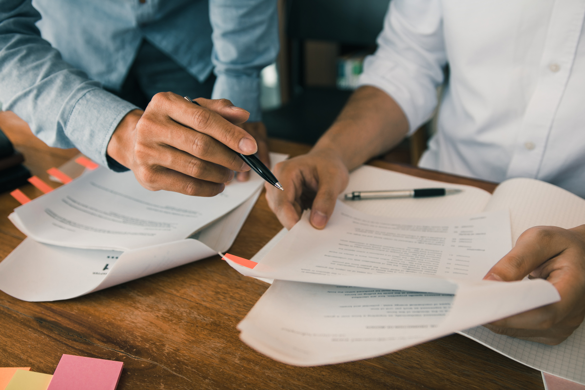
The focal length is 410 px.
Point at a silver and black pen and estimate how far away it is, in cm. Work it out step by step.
Location: (401, 193)
Edge pixels: (344, 195), (461, 190)
Size in the image = √((461 - 344)² + (195 - 190)²) = 117 px
True size ≈ 12.6 cm
Depth = focal length × true size / size in the image = 410 × 12.6 / 117 = 44.2 cm
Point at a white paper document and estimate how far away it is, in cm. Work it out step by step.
Location: (374, 317)
Edge pixels: (240, 336), (556, 298)
Size in the image = √((556 - 240)² + (336 - 298)²) = 318 px
True size ≈ 20.4 cm
Depth = focal length × true size / size in the image = 410 × 20.4 / 318 = 26.3 cm
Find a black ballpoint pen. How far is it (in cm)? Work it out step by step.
Location: (254, 163)
Edge pixels: (185, 96), (282, 190)
Size in the image = √((282 - 185)² + (190 - 96)²) = 135 px
True size ≈ 12.1 cm
Depth = focal length × true size / size in the image = 410 × 12.1 / 135 = 36.7 cm
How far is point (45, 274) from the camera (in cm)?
36.6
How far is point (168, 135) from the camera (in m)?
0.348
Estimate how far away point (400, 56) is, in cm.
60.0
